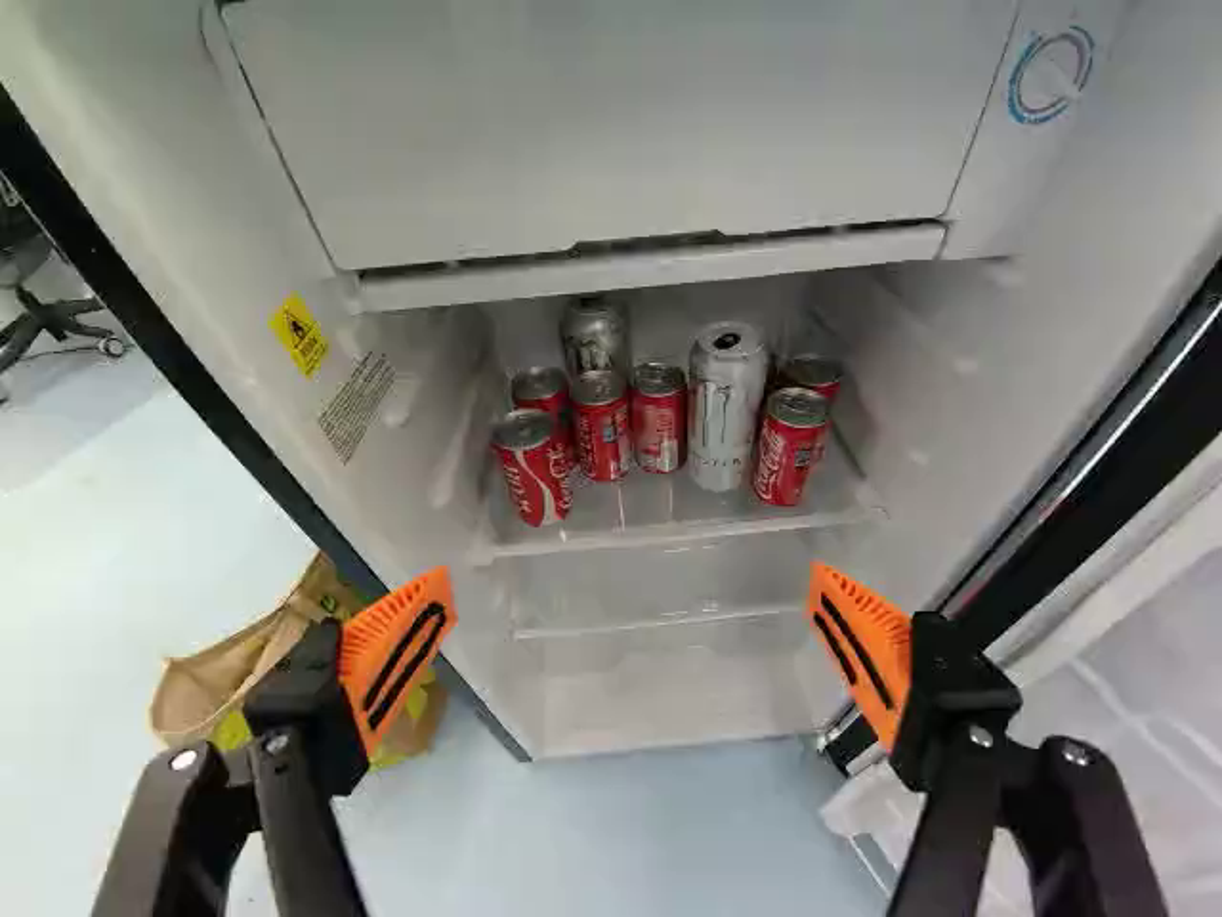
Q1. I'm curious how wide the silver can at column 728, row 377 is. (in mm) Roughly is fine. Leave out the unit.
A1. 57

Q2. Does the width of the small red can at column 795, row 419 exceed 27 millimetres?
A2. yes

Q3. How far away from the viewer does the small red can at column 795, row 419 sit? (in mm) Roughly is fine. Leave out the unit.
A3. 375

